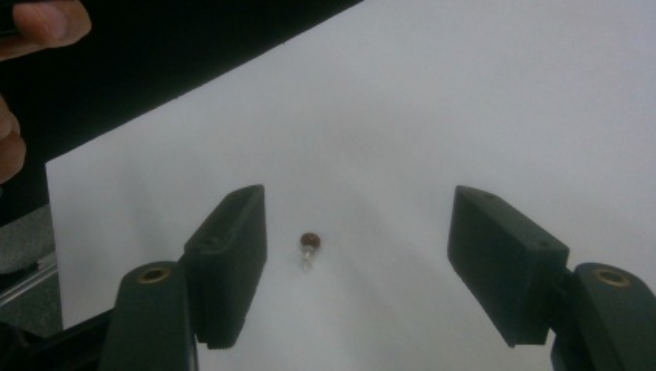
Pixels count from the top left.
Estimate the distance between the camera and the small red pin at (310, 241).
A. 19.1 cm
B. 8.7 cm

A

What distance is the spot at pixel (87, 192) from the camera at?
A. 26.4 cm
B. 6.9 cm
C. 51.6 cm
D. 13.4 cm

A

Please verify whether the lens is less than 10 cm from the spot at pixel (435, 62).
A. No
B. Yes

A

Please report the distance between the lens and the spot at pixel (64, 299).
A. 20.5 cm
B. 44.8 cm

A

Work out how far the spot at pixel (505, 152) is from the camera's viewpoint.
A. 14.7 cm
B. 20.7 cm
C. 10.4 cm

B

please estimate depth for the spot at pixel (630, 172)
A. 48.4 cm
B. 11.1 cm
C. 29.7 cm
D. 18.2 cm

D

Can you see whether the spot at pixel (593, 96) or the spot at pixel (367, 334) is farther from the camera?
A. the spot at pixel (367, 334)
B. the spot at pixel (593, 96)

B

